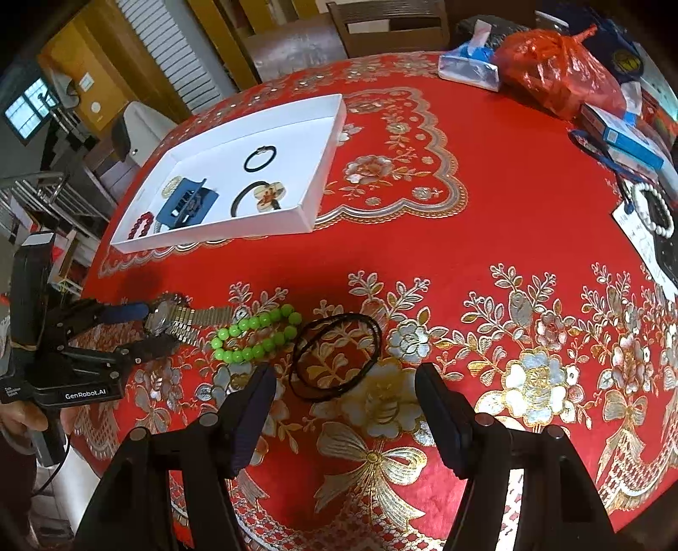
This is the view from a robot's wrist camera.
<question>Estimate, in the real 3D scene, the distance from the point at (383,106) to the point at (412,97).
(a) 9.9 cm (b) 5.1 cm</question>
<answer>b</answer>
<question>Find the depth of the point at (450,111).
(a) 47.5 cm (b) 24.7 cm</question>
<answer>b</answer>
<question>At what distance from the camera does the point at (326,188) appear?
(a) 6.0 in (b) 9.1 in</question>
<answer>b</answer>
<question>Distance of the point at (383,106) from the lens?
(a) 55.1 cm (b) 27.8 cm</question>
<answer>b</answer>
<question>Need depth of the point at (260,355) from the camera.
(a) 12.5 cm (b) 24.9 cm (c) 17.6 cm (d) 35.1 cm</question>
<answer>c</answer>
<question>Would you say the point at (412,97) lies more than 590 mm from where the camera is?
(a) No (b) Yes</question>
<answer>a</answer>
